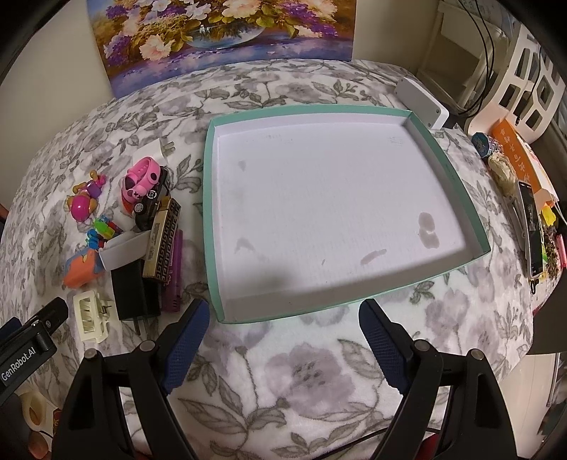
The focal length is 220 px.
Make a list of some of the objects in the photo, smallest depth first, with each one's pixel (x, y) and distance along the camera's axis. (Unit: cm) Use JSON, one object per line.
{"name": "black power adapter", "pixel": [136, 297], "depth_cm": 15.3}
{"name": "purple plastic comb", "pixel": [171, 292], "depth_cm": 17.2}
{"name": "black toy car", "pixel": [145, 211], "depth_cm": 18.2}
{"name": "white tray", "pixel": [306, 208], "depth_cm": 20.8}
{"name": "pink wristwatch", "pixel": [139, 179], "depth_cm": 21.1}
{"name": "white router", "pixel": [430, 112], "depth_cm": 24.8}

